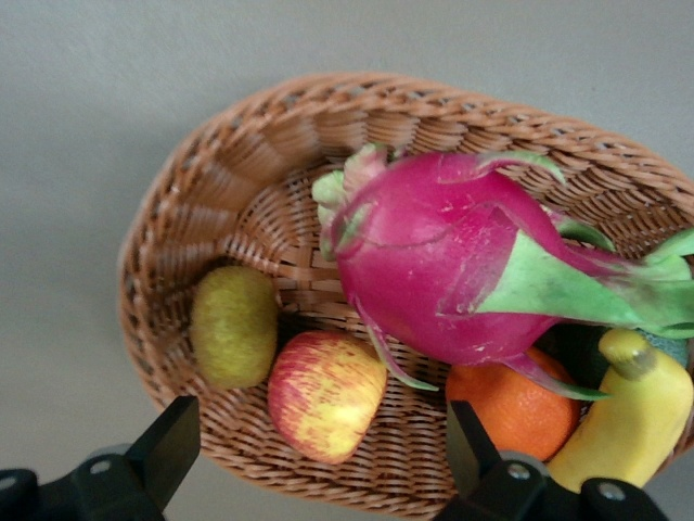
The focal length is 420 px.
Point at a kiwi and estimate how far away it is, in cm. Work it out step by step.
Position in the image: (233, 326)
Opposite edges: (231, 388), (235, 266)
Span in the image = √((235 − 231)² + (388 − 266)²) = 122 px
Real span ≈ 6.4 cm
Distance from the camera = focal length × real span ÷ span in the image = 420 × 6.4 ÷ 122 = 22.0 cm
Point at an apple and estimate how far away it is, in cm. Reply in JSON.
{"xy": [325, 392], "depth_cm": 21.7}
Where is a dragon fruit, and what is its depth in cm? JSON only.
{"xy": [445, 261], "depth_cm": 17.0}
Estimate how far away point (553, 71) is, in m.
0.256
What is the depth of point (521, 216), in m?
0.177
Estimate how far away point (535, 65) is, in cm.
25.5
